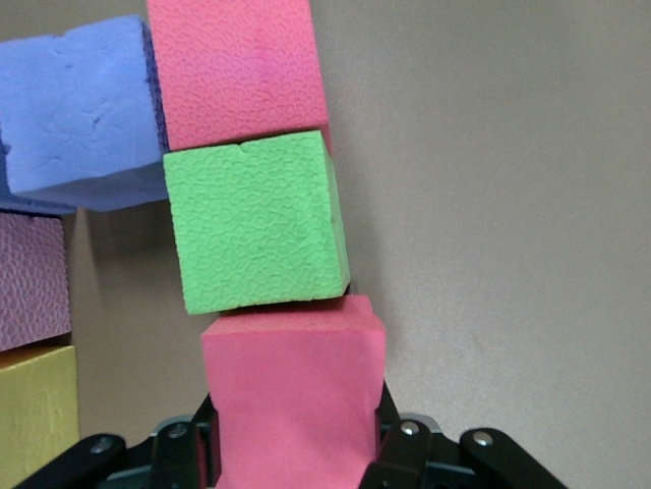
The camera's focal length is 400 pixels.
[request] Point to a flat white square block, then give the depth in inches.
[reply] I don't see a flat white square block.
